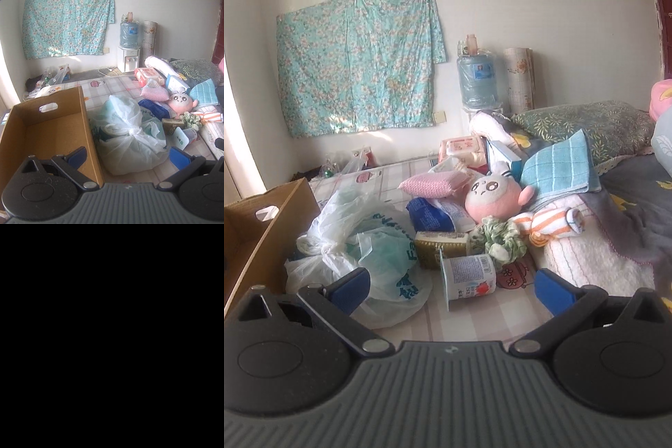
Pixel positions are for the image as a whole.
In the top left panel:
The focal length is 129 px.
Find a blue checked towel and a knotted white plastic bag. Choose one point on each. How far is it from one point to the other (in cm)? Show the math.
Blue checked towel: at (204, 93), depth: about 45.2 cm
Knotted white plastic bag: at (130, 138), depth: about 30.5 cm
Difference across the image: about 34.0 cm
Depth difference = 45.2 - 30.5 = 14.7 cm
Total distance = sqrt(difference across the image^2 + depth difference^2) = sqrt(34.0^2 + 14.7^2) = 37.0 cm
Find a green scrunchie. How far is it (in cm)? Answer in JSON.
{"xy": [191, 119], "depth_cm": 40.2}
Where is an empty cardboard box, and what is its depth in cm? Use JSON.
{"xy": [46, 131], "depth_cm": 40.8}
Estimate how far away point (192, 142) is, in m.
0.396
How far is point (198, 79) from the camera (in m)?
0.574
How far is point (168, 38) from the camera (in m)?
1.842
